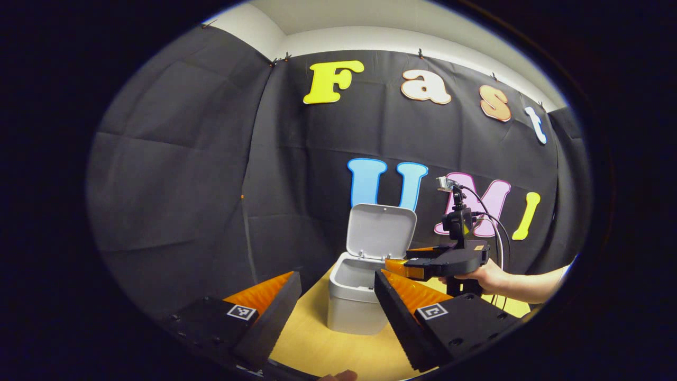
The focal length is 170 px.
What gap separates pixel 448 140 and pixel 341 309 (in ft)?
2.617

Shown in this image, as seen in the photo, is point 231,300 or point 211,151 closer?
point 231,300

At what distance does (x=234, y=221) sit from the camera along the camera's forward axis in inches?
25.43

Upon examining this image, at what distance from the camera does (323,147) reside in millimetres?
729

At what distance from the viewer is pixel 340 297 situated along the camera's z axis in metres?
0.356

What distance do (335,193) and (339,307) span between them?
0.526m

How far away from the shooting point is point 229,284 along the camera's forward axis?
592 mm

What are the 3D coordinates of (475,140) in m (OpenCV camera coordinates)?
(0.600, -0.266, 0.527)

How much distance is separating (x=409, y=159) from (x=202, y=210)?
0.871 meters

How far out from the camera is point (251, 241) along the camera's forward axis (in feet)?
2.370

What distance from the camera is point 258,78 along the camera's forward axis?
0.607 m

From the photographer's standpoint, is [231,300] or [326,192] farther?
[326,192]

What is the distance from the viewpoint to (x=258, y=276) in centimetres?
73.9

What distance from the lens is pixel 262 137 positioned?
0.698 meters

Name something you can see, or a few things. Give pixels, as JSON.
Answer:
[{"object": "pale ceiling strip", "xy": [371, 32]}, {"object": "black cloth wall", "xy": [185, 174]}, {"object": "light wooden desktop", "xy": [318, 349]}]

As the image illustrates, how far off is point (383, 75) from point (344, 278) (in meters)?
1.008

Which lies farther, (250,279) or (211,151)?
(250,279)

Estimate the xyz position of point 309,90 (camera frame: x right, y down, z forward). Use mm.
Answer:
(-149, -599, 707)
